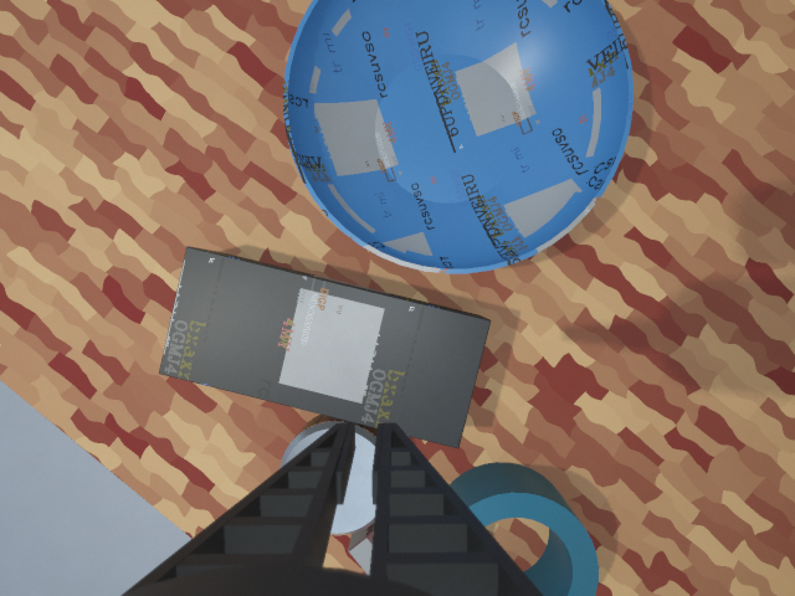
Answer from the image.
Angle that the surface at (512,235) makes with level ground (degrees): 45
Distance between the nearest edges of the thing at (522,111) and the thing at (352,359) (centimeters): 2
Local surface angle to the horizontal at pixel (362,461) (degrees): 0
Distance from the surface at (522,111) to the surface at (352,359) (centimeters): 22
